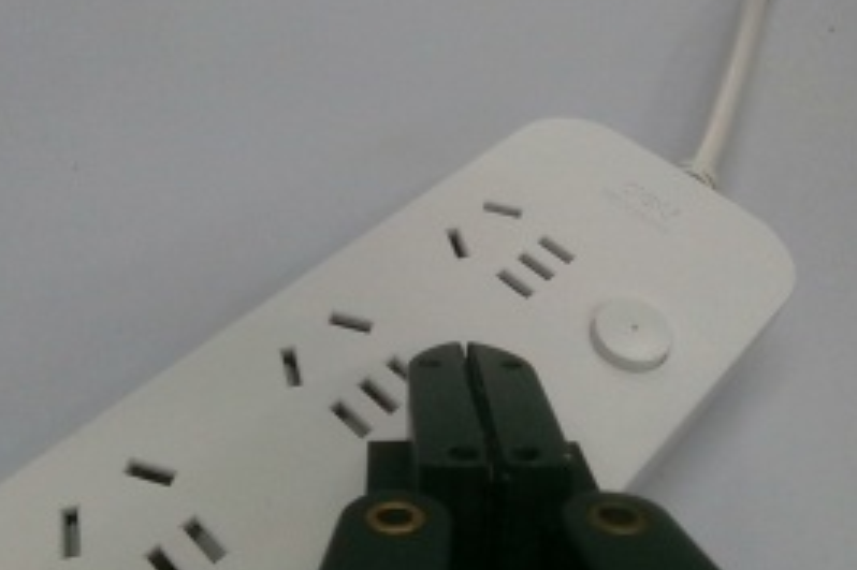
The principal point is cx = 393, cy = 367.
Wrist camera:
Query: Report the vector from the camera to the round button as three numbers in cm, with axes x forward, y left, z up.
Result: 12.4, -4.3, 0.6
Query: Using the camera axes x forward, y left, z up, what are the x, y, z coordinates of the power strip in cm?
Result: 13.7, -3.5, 2.1
